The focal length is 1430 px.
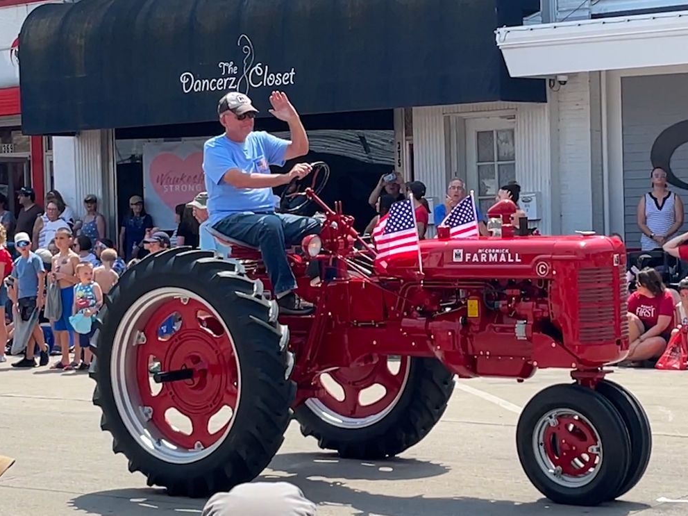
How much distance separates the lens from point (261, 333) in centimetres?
798

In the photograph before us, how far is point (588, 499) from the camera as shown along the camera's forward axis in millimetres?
7664

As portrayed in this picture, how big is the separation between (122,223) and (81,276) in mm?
5920

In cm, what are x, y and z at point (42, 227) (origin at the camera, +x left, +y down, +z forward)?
(444, -45, 2113)

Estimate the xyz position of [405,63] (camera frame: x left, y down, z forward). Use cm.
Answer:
(-77, -242, 1775)

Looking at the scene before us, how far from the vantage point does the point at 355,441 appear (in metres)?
9.34

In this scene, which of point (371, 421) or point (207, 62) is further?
point (207, 62)

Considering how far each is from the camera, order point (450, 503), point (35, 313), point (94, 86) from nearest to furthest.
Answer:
point (450, 503)
point (35, 313)
point (94, 86)

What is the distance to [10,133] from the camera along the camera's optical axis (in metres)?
24.2

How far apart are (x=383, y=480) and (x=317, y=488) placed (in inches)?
17.5

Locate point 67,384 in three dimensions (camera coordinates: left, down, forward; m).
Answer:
(2.85, 1.30, 14.77)

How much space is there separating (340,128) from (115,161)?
425cm

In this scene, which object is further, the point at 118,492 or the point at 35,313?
the point at 35,313

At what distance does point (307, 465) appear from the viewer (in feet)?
30.4

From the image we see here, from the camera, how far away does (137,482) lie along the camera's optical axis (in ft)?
29.2

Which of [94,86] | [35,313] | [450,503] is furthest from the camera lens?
[94,86]

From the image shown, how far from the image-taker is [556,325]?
7777 mm

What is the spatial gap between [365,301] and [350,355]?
348 mm

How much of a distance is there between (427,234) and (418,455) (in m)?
9.30

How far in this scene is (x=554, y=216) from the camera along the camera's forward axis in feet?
59.5

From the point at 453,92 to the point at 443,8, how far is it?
1023 mm

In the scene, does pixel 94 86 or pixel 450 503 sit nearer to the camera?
pixel 450 503

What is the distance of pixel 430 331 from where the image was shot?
8241mm
